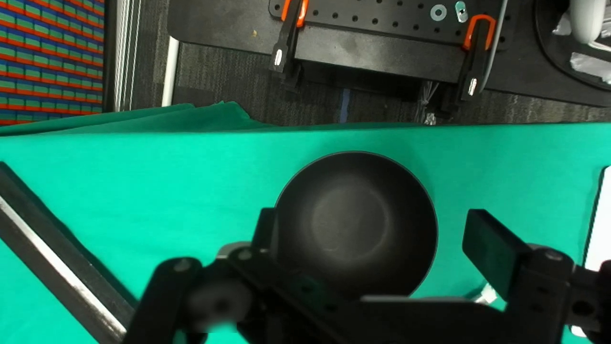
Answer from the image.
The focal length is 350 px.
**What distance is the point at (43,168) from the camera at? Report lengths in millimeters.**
446 mm

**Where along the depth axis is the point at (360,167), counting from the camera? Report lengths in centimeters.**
37.6 cm

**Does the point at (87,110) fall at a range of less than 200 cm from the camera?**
yep

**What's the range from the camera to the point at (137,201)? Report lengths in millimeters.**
439 mm

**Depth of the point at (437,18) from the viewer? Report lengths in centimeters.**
43.0 cm

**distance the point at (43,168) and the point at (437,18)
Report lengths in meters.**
0.528 m

